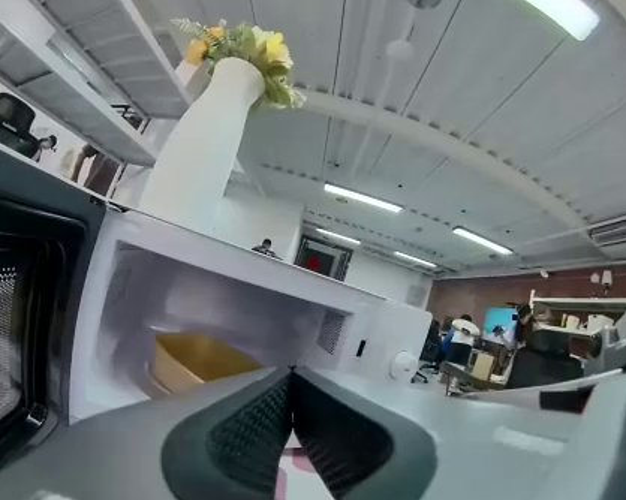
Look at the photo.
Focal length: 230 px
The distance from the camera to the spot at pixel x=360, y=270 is 4.8 m.
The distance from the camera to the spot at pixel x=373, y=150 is 2.8 m.
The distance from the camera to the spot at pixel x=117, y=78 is 1.0 m.
